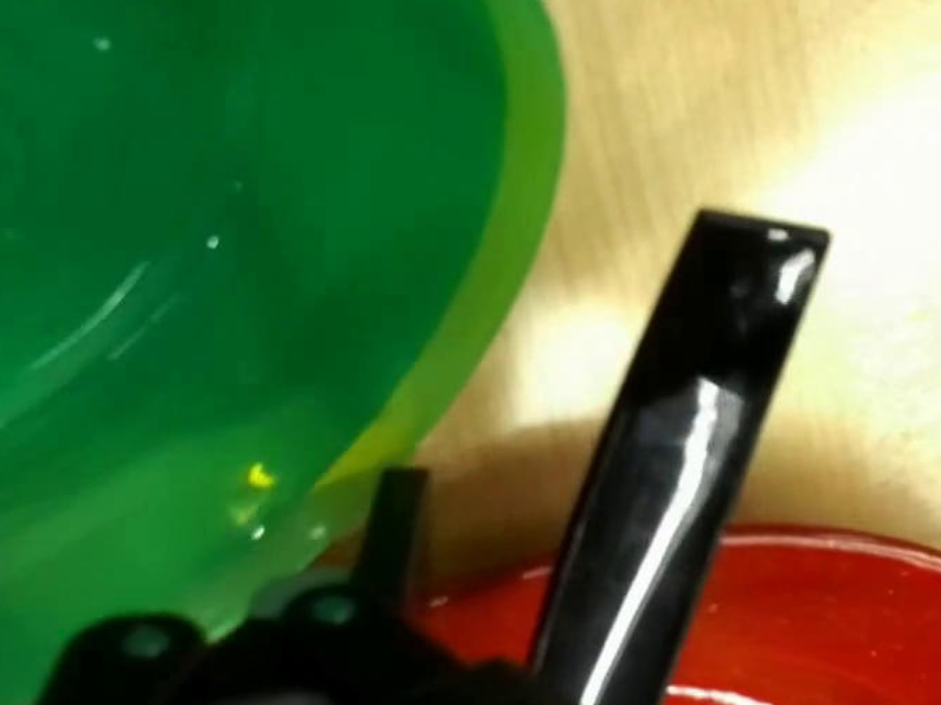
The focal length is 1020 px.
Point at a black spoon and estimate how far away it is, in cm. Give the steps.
Pixel: (673, 492)
Opposite edges: (599, 442), (738, 493)
Size in the image = √((738 − 599)² + (493 − 442)²) = 148 px
Physical size ≈ 1.7 cm
Depth = focal length × physical size / size in the image = 1020 × 1.7 / 148 = 11.7 cm
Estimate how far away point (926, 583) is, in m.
0.187
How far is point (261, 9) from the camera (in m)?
0.143
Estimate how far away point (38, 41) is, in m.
0.137
